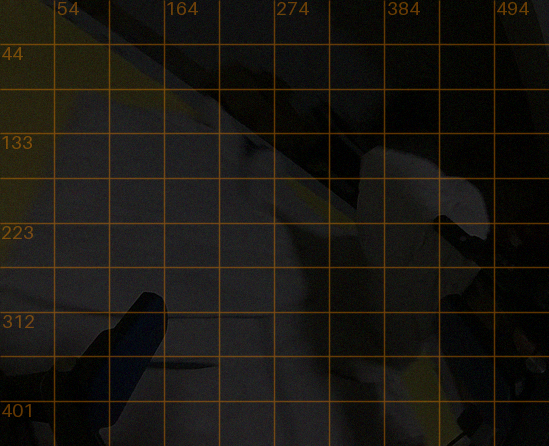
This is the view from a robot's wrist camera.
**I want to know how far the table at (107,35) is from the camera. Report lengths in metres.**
Around 0.60 m

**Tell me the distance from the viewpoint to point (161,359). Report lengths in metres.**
Around 0.27 m

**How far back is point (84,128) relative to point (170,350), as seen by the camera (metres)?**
Around 0.05 m

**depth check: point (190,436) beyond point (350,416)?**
No

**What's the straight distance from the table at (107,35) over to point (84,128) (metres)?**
Around 0.46 m

